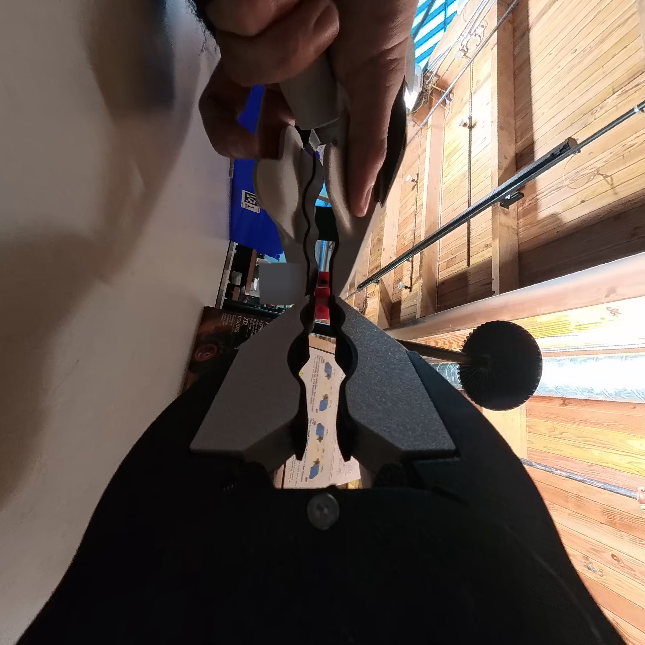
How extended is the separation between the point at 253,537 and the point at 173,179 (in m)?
0.179

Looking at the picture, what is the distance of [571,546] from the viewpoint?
2.061 meters

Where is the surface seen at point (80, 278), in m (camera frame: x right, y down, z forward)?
(-0.080, -0.014, 0.089)

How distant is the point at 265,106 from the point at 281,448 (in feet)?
0.561

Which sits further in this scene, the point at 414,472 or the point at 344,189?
the point at 344,189

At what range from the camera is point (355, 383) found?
82 mm

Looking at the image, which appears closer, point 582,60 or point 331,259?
point 331,259

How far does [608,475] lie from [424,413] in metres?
2.959

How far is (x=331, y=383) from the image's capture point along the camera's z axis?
2.031 feet

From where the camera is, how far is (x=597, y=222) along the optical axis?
231.4 cm

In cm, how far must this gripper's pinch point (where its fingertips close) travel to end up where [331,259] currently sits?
2.4

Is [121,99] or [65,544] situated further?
[65,544]

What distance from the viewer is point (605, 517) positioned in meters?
1.914

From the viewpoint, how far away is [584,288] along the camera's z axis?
1.724m

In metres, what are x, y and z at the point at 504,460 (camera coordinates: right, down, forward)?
(0.042, 0.032, 0.062)

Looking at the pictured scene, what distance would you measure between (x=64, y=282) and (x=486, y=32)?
6.070 m

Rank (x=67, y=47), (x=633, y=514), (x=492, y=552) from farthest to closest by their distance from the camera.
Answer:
(x=633, y=514) → (x=67, y=47) → (x=492, y=552)

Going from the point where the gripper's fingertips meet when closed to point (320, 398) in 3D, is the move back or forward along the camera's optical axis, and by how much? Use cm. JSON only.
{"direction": "forward", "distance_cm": 43.8}

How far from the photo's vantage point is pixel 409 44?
0.123 meters

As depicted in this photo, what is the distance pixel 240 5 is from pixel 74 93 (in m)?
0.063

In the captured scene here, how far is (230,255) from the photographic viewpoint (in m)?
0.620

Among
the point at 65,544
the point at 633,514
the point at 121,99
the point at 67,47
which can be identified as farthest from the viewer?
the point at 633,514

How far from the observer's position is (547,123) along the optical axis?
2.938 metres

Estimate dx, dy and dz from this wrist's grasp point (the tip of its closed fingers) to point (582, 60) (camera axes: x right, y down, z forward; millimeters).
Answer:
(2594, -2593, 2545)

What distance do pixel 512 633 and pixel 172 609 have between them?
0.048m

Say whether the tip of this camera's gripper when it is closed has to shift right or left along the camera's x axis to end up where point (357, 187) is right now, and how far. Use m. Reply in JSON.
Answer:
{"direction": "right", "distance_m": 0.018}

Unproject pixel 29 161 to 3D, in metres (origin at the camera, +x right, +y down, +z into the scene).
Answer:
(-0.067, -0.037, 0.062)
